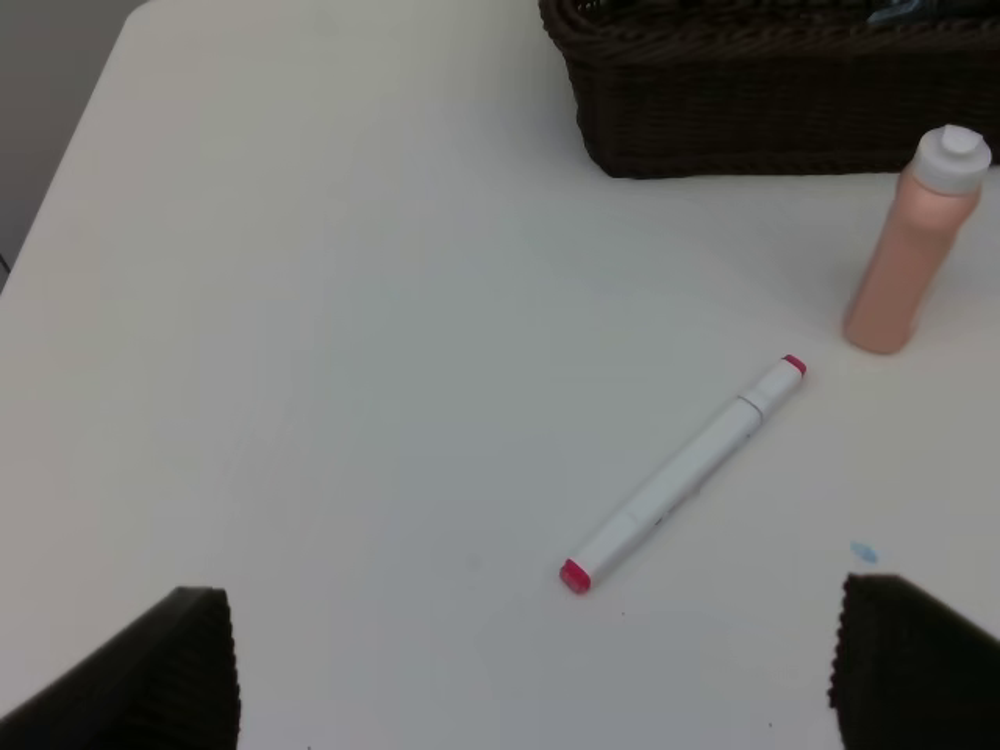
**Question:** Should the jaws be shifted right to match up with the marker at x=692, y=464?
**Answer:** Yes.

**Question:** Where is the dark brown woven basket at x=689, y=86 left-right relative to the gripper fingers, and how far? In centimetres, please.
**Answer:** 8.3 centimetres to the right, approximately.

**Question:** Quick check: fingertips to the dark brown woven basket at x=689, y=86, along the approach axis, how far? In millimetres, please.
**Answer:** 361 millimetres forward.

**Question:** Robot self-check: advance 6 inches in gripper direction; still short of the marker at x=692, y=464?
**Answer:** Yes.

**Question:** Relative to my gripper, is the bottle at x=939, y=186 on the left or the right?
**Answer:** Right, I think.

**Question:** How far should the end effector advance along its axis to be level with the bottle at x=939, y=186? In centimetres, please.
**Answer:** I'd say 25.2 centimetres.

